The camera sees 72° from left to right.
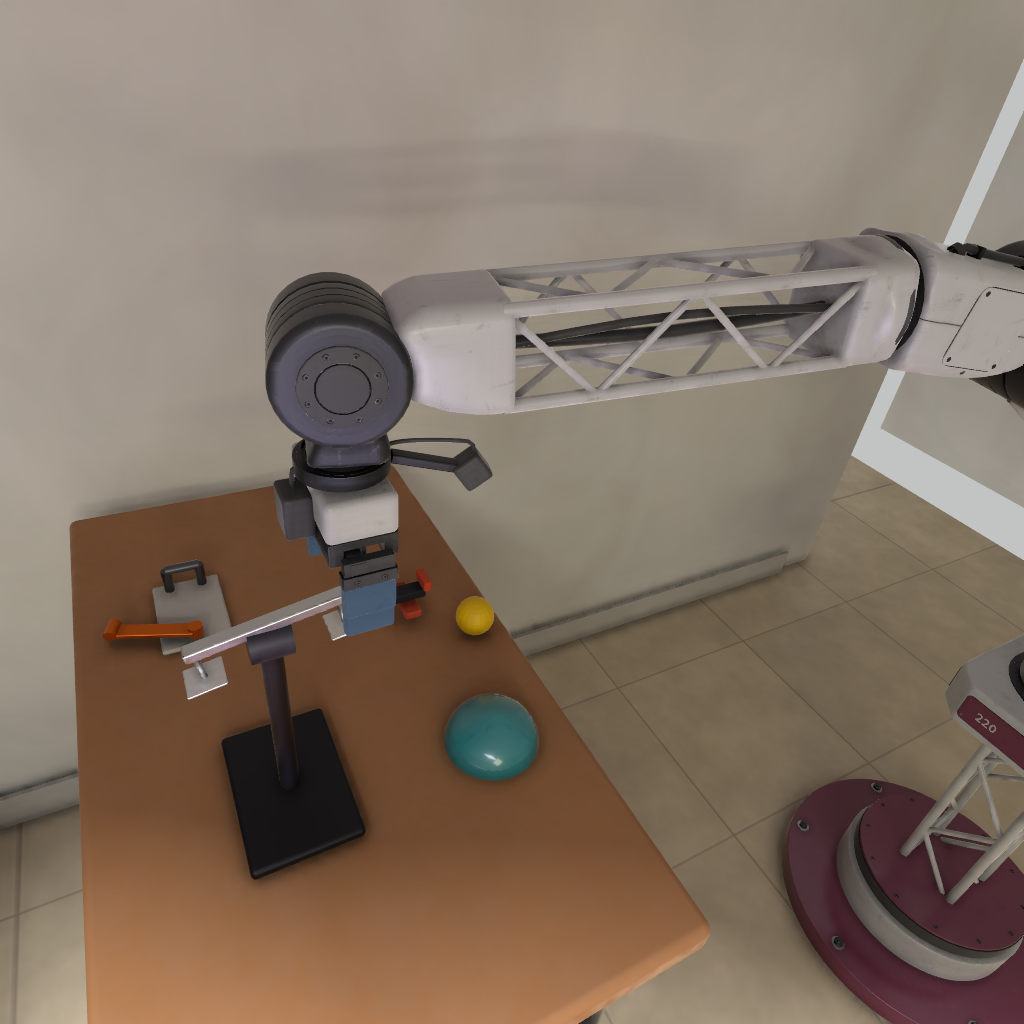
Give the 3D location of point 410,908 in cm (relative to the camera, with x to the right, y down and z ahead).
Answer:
(-10.2, 39.8, 69.8)

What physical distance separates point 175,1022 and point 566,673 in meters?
1.473

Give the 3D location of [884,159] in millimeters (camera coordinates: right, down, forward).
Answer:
(881, -834, 1648)

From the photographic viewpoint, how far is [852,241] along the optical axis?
535 mm

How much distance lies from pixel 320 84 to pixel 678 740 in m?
1.655

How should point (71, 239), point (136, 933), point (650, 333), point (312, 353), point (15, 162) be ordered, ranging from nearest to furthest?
point (312, 353)
point (650, 333)
point (136, 933)
point (15, 162)
point (71, 239)

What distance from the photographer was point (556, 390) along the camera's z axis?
1.568m

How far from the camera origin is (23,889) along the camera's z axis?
4.591 ft

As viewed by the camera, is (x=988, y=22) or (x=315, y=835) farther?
(x=988, y=22)

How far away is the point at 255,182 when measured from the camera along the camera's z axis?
1.062 m

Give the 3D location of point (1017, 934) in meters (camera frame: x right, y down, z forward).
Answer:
(0.985, 0.823, 1.357)

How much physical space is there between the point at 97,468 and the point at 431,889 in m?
0.909

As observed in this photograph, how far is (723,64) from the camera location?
131.8 centimetres

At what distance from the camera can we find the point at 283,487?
0.502 metres

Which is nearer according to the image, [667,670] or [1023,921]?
[1023,921]

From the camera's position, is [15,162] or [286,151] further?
[286,151]

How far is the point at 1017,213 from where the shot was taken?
283.9cm

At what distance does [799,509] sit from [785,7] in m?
1.477

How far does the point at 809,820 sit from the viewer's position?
1.644 m

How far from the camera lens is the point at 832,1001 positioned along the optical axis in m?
1.375

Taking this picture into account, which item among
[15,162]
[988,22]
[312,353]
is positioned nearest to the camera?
[312,353]

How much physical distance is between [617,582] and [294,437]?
3.658ft

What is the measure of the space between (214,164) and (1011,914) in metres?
1.978
